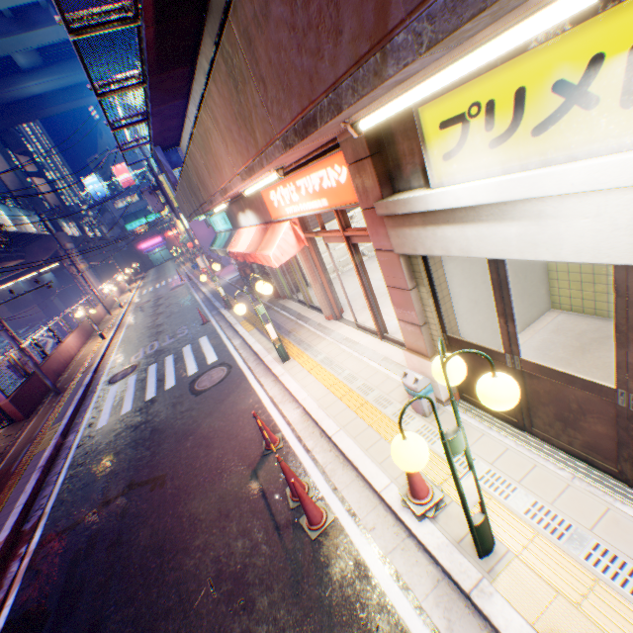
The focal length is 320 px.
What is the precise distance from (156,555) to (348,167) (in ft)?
20.9

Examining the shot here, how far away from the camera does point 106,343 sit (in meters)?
18.8

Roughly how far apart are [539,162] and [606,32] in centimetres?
70

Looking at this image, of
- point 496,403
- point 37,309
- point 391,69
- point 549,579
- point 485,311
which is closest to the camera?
point 391,69

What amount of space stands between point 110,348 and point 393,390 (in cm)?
1811

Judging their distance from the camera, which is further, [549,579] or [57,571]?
[57,571]

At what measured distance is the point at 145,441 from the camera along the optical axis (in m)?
7.94

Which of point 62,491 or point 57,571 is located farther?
point 62,491

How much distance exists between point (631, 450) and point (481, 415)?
67.6 inches

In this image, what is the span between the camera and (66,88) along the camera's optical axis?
3894 centimetres

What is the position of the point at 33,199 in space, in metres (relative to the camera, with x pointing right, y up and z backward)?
(-31.31, 12.95, -34.97)

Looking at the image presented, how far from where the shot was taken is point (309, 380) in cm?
714

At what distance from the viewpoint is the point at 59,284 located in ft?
186

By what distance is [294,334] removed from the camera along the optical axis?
961cm

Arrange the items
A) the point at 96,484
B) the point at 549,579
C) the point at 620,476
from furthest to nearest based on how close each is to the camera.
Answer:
the point at 96,484 → the point at 620,476 → the point at 549,579

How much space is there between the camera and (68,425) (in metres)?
10.4

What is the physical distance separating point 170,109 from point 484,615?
13042 mm

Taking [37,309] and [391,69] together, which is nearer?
[391,69]

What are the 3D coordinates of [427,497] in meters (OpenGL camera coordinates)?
(1.31, -2.12, -3.72)

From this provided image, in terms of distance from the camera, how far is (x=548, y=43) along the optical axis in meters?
1.87

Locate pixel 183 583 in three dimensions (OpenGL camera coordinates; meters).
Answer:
(-1.83, -3.67, -4.36)

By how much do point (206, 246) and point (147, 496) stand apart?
23.3 m

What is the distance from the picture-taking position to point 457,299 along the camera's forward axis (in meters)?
4.93
